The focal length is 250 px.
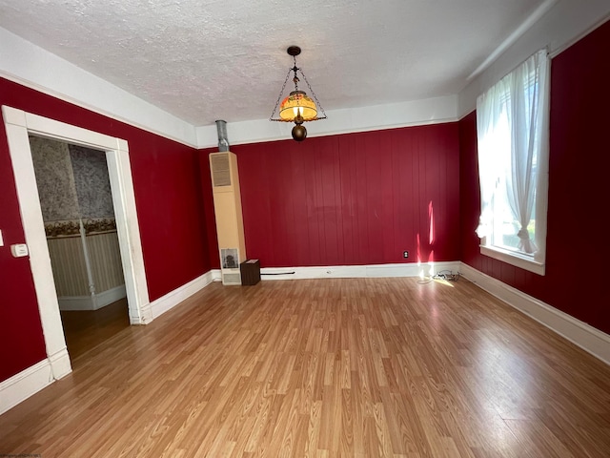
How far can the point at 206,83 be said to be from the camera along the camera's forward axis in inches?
123

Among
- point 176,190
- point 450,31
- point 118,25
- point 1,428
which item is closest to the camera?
point 1,428

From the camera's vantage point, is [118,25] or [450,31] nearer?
[118,25]

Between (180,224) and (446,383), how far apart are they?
13.3 feet

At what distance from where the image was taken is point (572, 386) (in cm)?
174

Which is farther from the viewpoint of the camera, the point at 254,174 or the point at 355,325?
the point at 254,174

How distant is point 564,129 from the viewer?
2.22 meters

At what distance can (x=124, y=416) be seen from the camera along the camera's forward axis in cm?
175

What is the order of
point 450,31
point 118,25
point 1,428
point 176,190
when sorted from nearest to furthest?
point 1,428
point 118,25
point 450,31
point 176,190

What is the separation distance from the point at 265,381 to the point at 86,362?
1.88m

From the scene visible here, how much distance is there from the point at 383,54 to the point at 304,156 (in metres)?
2.08

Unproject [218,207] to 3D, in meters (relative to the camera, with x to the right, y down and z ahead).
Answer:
(-1.59, -0.39, 4.55)

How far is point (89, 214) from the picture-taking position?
3910 mm

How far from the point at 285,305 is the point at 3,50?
12.0 feet

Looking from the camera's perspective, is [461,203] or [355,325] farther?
[461,203]

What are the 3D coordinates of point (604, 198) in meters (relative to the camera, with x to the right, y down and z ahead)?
(2.33, -0.23, 1.93)

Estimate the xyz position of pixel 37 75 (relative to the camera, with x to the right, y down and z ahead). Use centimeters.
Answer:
(-241, -138, 224)

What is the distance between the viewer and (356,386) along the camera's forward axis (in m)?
1.87

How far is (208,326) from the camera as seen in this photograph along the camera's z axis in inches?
119

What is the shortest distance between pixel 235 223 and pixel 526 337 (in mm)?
4170

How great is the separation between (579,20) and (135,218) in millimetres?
4850

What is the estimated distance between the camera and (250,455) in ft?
4.58

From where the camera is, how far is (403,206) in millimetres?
4367
